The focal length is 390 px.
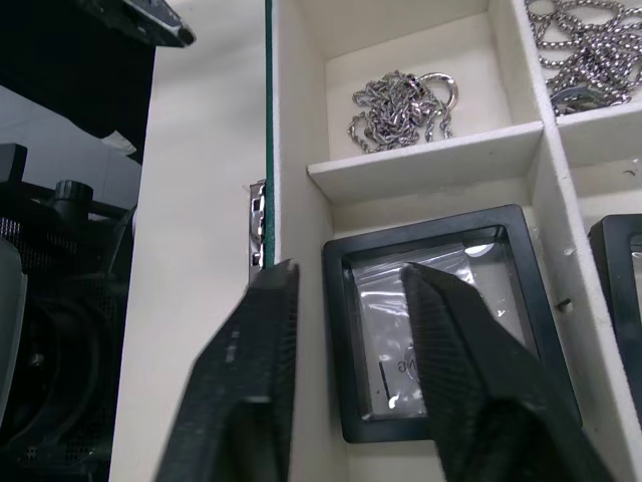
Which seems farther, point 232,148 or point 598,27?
point 232,148

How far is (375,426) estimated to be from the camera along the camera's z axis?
0.401 feet

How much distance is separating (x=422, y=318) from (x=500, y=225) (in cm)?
6.0

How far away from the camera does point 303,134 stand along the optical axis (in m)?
0.140

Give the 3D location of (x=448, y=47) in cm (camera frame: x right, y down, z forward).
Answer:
(5.8, -8.9, 17.8)

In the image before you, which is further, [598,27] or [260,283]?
[598,27]

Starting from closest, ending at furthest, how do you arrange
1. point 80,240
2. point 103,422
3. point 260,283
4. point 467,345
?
point 467,345, point 260,283, point 103,422, point 80,240

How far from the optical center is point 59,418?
238 millimetres

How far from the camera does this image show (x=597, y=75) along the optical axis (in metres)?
0.145

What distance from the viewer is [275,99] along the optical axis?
12.0cm

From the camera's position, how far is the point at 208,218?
0.627 feet

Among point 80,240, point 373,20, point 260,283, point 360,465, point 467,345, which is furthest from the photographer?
point 80,240

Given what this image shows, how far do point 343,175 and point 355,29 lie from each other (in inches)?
3.35

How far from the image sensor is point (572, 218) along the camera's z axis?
0.346 feet

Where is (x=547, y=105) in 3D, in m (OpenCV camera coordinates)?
(0.069, -0.041, 0.119)

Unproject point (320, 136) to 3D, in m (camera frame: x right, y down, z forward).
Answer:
(-0.001, -0.044, 0.165)

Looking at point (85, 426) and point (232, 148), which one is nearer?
point (232, 148)

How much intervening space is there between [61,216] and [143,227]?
0.340 metres

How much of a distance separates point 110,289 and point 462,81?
0.874 ft

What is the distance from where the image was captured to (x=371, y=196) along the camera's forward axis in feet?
0.523

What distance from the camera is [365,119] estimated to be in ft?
0.577

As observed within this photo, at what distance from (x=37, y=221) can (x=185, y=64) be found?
0.335 m

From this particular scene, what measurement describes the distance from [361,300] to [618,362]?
77mm
